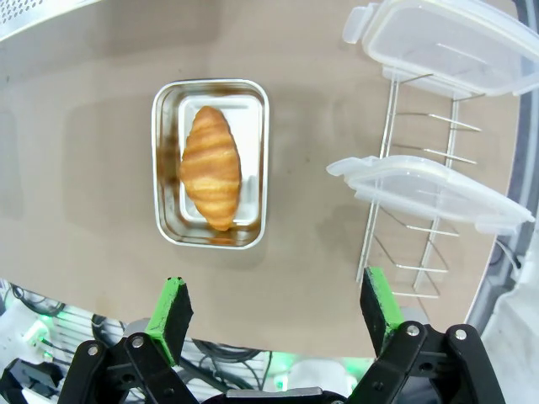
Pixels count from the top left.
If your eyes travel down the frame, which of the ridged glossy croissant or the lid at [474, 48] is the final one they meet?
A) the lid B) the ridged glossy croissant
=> B)
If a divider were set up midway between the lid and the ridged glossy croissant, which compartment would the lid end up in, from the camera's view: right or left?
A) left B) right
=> B)
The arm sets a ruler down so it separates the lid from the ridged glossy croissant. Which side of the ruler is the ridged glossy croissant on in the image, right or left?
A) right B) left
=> B)
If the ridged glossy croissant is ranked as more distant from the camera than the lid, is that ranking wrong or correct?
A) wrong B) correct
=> B)
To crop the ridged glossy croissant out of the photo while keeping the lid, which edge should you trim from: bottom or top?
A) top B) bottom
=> B)
